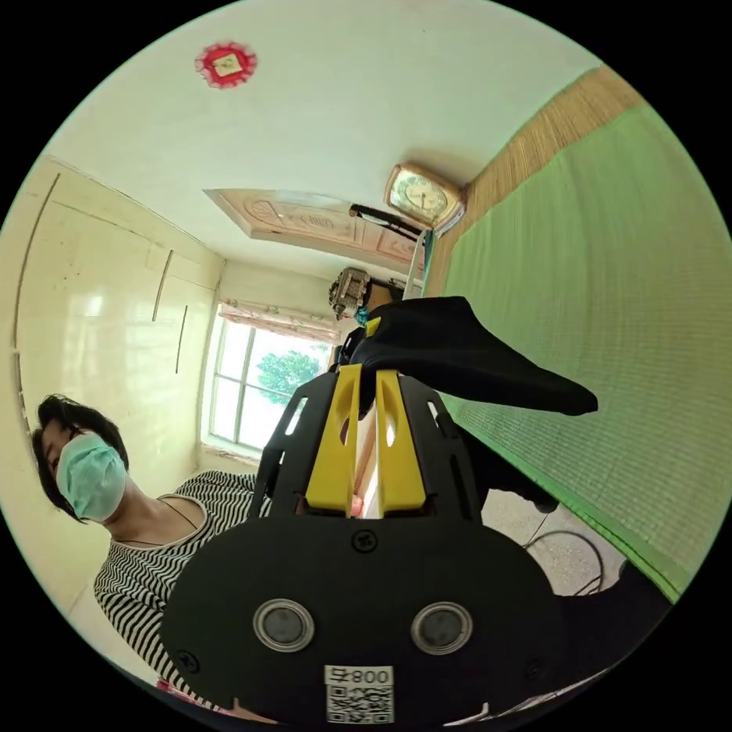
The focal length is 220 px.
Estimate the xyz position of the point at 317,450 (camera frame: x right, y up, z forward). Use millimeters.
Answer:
(-17, -30, 73)

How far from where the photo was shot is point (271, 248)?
2.556 metres

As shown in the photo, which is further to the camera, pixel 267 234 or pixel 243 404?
pixel 243 404

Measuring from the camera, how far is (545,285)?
35.8cm

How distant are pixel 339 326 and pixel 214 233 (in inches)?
91.70

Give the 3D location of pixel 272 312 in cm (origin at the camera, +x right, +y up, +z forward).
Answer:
(-149.3, 86.4, 328.1)

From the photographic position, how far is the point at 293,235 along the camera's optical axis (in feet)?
7.292

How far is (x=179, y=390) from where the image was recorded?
9.256ft

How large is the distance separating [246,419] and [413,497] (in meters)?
4.409

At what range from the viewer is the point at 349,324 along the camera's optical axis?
3395mm

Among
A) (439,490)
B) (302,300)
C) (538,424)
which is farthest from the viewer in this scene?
(302,300)

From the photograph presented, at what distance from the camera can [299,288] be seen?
3.316 metres

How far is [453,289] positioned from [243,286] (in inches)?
142.52

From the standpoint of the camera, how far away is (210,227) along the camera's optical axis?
2077 mm

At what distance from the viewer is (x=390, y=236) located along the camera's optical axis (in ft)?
5.727

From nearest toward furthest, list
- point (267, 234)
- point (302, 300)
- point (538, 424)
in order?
point (538, 424)
point (267, 234)
point (302, 300)

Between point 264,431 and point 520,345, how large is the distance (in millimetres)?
4231

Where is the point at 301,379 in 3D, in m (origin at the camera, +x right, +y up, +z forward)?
(-1.095, -0.226, 3.624)

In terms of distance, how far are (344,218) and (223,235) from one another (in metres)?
1.906

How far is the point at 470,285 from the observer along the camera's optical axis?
70.1 cm

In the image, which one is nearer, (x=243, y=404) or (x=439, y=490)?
(x=439, y=490)

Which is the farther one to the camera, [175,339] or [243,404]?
[243,404]

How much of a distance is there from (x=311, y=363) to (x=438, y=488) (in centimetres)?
364.3
